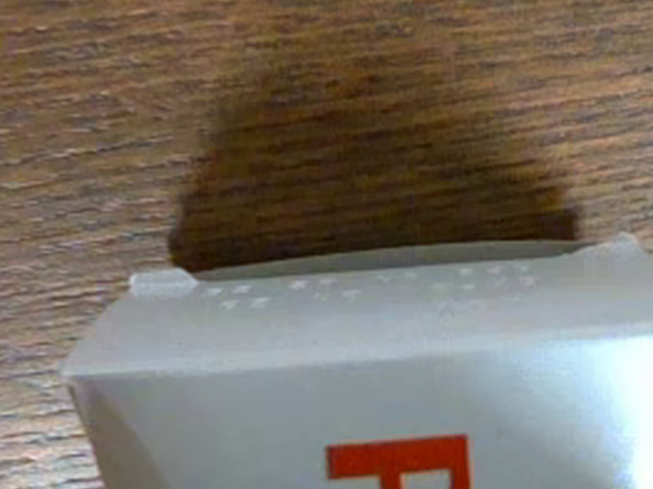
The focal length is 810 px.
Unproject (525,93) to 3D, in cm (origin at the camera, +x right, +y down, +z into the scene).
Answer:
(2.0, -1.5, 8.0)

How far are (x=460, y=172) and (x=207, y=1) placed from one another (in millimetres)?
30

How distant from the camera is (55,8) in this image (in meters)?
0.080

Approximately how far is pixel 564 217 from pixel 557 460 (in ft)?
0.094

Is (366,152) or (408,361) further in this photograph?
(366,152)

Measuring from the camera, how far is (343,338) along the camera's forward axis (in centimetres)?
6.5

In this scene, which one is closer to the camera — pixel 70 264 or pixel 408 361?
pixel 408 361

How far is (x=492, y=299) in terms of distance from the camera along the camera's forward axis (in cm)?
6.8

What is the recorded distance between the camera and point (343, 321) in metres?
0.068

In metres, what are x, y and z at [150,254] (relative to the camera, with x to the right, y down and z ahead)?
(-0.018, 0.001, 0.088)

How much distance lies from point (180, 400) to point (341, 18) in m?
0.039

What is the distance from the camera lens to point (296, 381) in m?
0.064

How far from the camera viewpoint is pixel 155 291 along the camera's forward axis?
80mm

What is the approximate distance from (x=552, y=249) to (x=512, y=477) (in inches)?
1.12

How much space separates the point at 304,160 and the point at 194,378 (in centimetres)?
2.8

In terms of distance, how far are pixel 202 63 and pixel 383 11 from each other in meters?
0.019

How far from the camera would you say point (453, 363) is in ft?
0.205

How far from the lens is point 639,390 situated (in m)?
0.063

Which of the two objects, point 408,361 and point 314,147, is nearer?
point 408,361

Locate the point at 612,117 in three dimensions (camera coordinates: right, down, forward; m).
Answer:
(0.029, -0.013, 0.080)

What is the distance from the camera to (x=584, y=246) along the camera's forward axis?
8.0 cm
